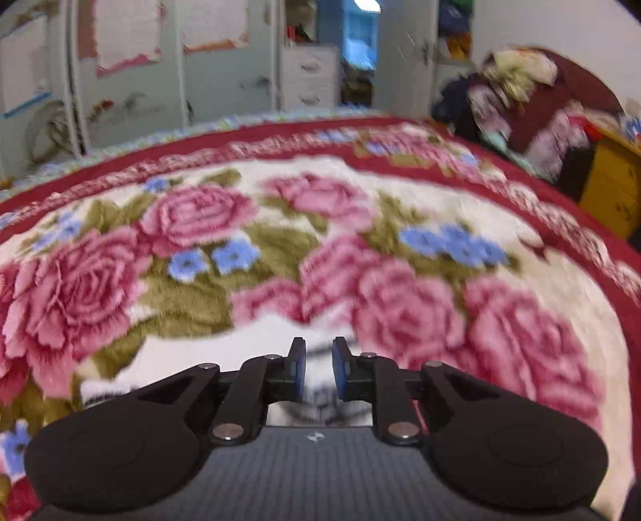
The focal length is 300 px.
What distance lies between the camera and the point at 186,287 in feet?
0.93

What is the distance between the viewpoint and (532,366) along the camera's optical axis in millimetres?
203

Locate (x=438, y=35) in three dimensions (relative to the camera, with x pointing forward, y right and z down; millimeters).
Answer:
(1607, 947, -1826)

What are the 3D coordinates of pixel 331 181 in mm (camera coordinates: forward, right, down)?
(471, 27, -147)

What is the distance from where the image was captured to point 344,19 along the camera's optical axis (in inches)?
107.00

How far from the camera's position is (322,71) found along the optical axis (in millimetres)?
1684

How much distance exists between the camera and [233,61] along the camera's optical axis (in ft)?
4.86

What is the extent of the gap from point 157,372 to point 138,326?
0.249ft

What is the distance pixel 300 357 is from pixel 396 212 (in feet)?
1.07

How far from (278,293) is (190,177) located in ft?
1.17

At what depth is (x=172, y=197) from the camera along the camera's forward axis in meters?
0.44

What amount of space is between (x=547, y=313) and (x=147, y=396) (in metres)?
0.35

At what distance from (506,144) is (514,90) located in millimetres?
291

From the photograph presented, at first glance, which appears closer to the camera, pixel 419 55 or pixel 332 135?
pixel 332 135

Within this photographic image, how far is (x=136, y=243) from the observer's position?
0.34 meters

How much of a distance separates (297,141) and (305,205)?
0.34 m

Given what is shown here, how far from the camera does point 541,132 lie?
88.0 centimetres

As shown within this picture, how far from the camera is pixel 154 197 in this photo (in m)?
0.44

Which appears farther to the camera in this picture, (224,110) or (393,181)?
(224,110)

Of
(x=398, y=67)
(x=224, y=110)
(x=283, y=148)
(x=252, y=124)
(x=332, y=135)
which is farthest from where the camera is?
(x=398, y=67)

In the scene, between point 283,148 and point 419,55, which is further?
point 419,55

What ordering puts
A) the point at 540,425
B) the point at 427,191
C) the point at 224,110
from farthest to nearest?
1. the point at 224,110
2. the point at 427,191
3. the point at 540,425

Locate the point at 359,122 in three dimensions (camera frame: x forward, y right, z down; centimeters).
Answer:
(83.3, 13.5, -46.0)
